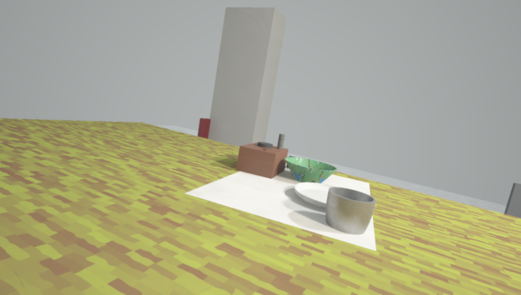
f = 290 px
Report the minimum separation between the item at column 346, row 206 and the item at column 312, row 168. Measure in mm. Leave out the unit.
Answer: 158
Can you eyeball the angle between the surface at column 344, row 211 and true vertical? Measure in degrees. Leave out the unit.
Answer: 3
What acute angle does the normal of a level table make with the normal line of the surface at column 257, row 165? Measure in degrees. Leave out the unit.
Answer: 90
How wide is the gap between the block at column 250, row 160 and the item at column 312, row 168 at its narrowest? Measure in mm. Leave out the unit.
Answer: 8
